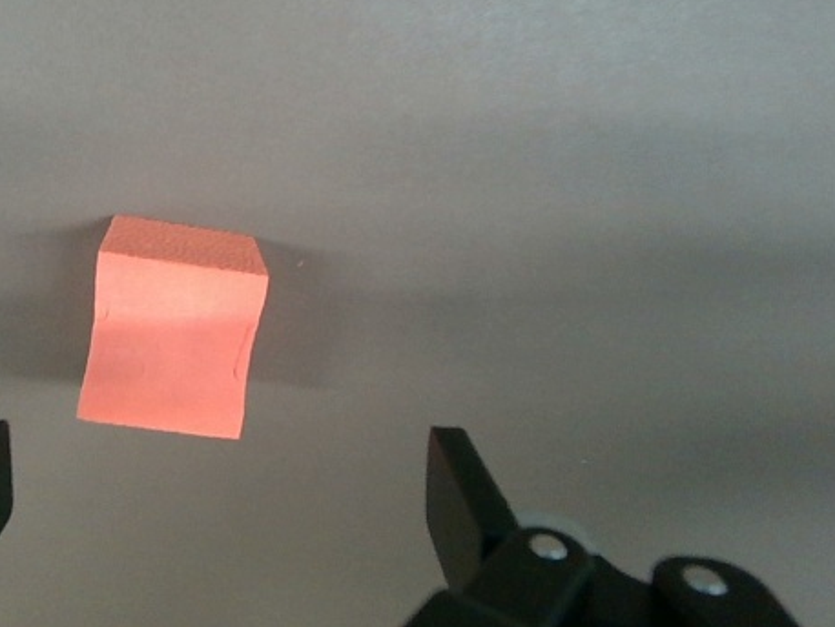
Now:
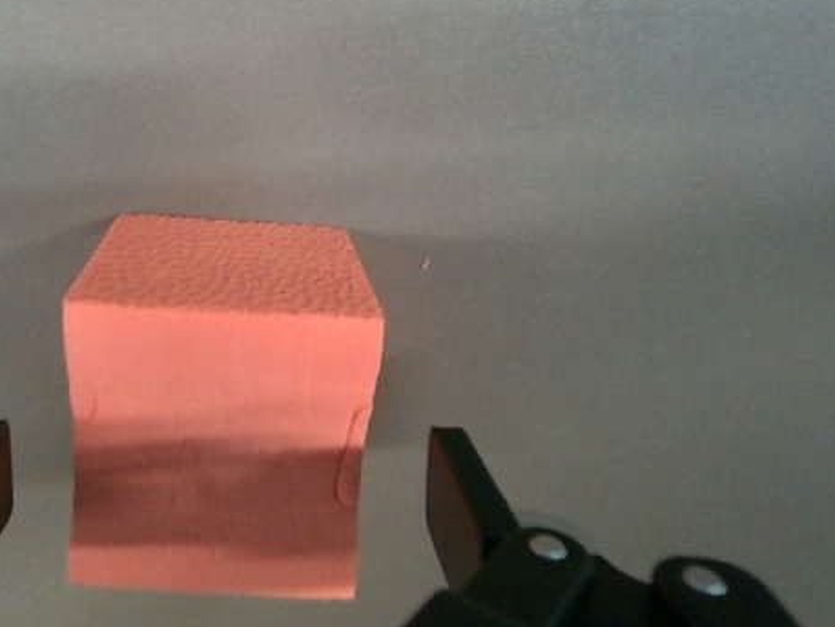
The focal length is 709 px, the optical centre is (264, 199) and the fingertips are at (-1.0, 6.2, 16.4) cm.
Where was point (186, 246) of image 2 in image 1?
[160, 235]
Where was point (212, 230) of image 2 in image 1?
[173, 228]
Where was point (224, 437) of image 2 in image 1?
[175, 333]
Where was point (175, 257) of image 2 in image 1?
[154, 239]
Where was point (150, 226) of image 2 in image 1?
[136, 222]
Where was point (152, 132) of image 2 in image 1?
[141, 166]
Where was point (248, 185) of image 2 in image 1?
[198, 204]
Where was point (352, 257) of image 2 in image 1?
[255, 250]
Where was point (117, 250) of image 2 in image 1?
[120, 232]
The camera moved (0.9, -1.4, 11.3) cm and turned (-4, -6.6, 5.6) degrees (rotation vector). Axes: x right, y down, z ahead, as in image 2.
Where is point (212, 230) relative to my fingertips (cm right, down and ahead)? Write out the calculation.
Same point in image 1: (173, 228)
Lens distortion: small
With the camera's turn undone = (173, 228) rotated by (4, 6.6, -5.6) degrees = (256, 183)
Shift in y = 183 - 230 = -47 px
Pixels from centre = 183 - 199 = -16 px
Depth = (focal length * move down - pixels from centre * move ahead) / shift = (709 * (-1.4) - (-16) * 11.3) / (-47) = (-992.6 - (-180.8)) / (-47) = -811.8 / (-47) = 17.3 cm
Right of the camera = (x - centre x) * depth / focal length = (212 - 264) * 17.3 / 709 = -1.3 cm
Down from the camera = (y - centre y) * depth / focal length = (230 - 199) * 17.3 / 709 = 0.8 cm
From the fingertips = (right, down, depth) - fingertips = (-1.3, 0.8, 17.3) - (-1.0, 6.2, 16.4) = (-0.3, -5.4, 0.9) cm
Between the fingers? no
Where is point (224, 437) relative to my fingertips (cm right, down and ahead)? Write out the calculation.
Same point in image 1: (175, 333)
Lens distortion: small
With the camera's turn undone = (175, 333) rotated by (4, 6.6, -5.6) degrees = (268, 286)
Shift in y = 286 - 437 = -151 px
Pixels from centre = 286 - 199 = 87 px
Depth = (focal length * move down - pixels from centre * move ahead) / shift = (709 * (-1.4) - 87 * 11.3) / (-151) = (-992.6 - 983.1) / (-151) = -1975.7 / (-151) = 13.1 cm
Right of the camera = (x - centre x) * depth / focal length = (224 - 264) * 13.1 / 709 = -0.7 cm
Down from the camera = (y - centre y) * depth / focal length = (437 - 199) * 13.1 / 709 = 4.4 cm
From the fingertips = (right, down, depth) - fingertips = (-0.7, 4.4, 13.1) - (-1.0, 6.2, 16.4) = (0.3, -1.8, -3.3) cm
Between the fingers? no
